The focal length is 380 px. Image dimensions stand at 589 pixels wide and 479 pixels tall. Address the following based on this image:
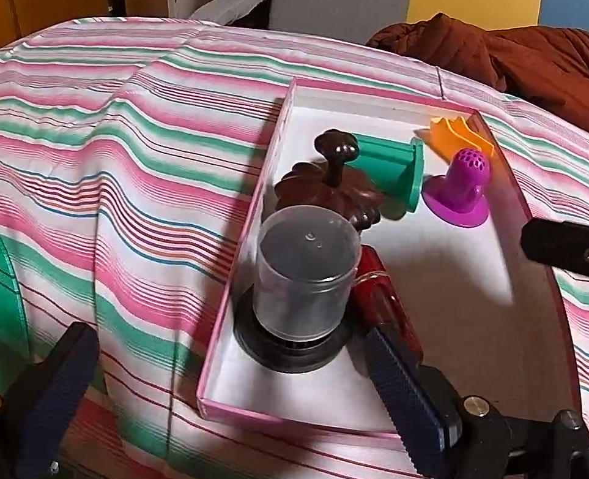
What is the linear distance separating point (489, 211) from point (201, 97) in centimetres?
28.6

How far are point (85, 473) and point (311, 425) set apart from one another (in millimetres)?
107

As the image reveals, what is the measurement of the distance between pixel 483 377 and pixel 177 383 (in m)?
0.160

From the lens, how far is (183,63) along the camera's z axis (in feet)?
1.314

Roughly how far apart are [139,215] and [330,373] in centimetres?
15.7

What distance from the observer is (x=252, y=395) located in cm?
16.3

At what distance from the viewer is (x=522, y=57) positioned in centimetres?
47.4

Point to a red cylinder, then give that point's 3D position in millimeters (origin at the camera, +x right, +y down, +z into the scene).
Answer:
[381,301], at (43, 30, 178)

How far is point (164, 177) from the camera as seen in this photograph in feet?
0.874

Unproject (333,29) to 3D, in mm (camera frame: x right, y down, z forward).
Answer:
(125, -569, 914)

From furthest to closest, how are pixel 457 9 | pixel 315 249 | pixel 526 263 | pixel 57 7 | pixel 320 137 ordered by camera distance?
pixel 457 9, pixel 57 7, pixel 526 263, pixel 320 137, pixel 315 249

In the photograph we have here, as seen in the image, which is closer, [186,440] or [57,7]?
[186,440]

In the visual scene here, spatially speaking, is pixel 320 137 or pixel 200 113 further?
pixel 200 113

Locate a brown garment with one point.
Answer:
[540, 75]

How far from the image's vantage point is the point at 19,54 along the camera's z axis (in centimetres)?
44.0

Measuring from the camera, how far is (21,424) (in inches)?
2.16

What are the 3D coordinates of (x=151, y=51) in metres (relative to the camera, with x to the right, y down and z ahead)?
(-0.185, -0.253, 0.433)

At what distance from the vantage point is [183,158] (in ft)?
0.932

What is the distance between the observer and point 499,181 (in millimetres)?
271
